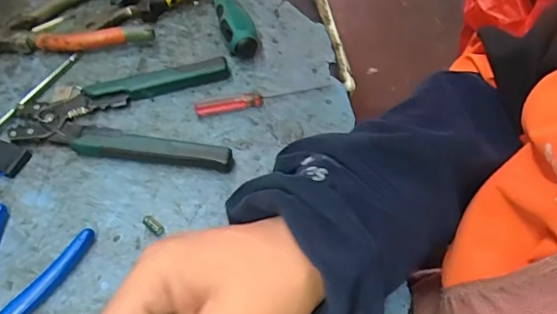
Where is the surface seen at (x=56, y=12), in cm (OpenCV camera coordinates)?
(-22.3, -14.5, 49.2)

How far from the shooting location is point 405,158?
283mm

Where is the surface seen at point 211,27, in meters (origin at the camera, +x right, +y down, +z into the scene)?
(-0.066, -0.127, 0.482)

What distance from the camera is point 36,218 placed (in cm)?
36.9

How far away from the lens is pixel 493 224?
10.14 inches

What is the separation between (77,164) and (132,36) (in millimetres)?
133

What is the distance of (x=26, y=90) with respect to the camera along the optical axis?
0.44 meters

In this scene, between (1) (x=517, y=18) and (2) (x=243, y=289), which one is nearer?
(2) (x=243, y=289)

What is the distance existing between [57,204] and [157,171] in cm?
7.7

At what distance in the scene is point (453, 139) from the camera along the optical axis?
0.971 feet

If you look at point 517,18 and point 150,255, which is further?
point 517,18

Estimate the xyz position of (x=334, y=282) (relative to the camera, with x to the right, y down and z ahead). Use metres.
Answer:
(0.027, 0.061, 0.237)

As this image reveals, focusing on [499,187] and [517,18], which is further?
[517,18]

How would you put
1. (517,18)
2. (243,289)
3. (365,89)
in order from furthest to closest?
(365,89) > (517,18) > (243,289)

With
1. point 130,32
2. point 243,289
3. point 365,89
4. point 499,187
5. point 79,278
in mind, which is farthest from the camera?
point 365,89

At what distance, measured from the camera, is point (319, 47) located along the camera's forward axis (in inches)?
18.13

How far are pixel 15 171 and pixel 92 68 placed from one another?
0.392ft

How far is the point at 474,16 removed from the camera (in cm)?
134.6

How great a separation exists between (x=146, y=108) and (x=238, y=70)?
9.0 centimetres

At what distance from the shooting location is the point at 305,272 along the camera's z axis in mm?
244

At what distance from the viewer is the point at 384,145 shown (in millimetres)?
288

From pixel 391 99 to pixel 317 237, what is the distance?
1.40m

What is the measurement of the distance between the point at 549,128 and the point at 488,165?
0.08 metres
